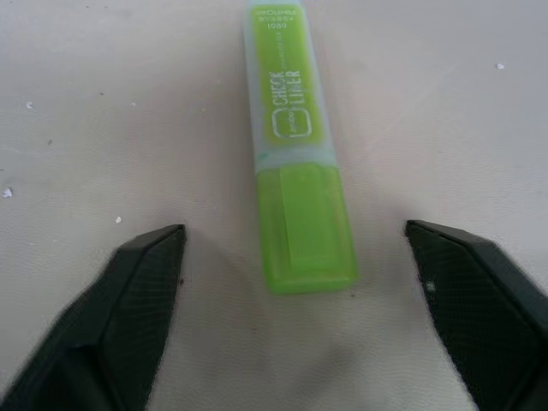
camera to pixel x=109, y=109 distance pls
approx. 4.9 in
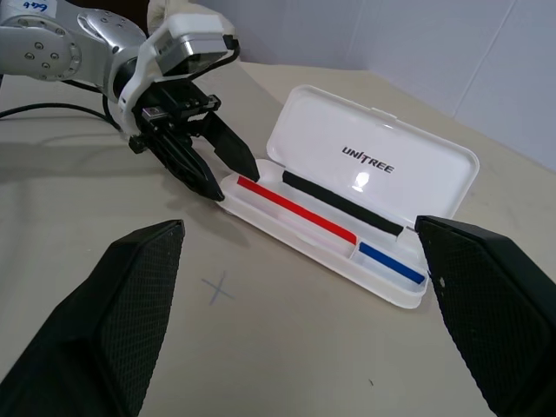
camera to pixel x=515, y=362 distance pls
approx. 2.4 in
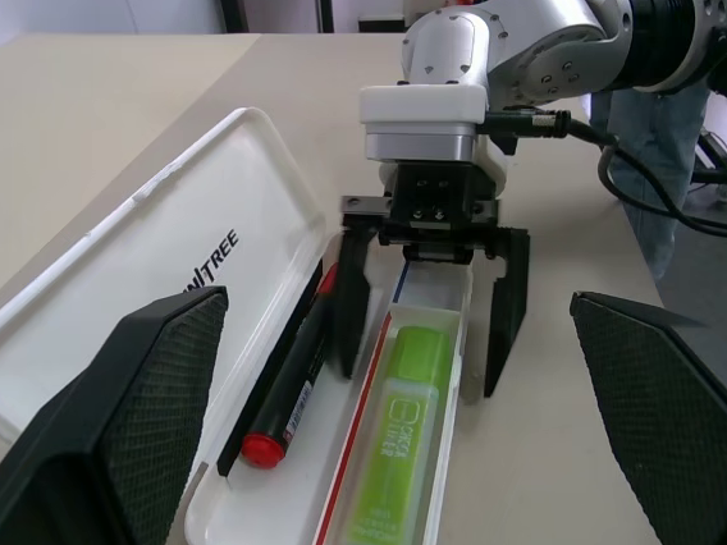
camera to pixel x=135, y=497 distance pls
approx. 2.5 in
